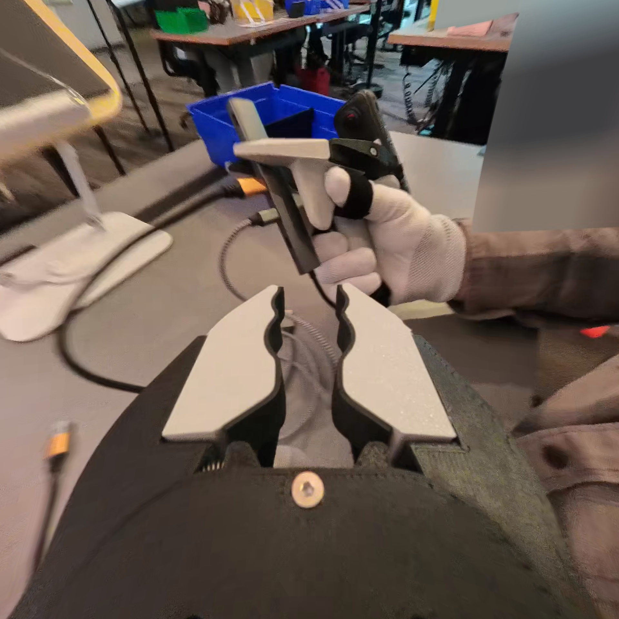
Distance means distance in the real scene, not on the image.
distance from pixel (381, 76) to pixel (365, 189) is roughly 4.91 m
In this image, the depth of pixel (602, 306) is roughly 0.24 m.
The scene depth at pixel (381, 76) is 3.73 m.
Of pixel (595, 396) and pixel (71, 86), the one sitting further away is pixel (71, 86).
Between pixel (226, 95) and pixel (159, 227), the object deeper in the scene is pixel (226, 95).
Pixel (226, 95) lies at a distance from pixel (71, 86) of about 0.32 m.
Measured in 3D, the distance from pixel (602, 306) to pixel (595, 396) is 0.12 m.
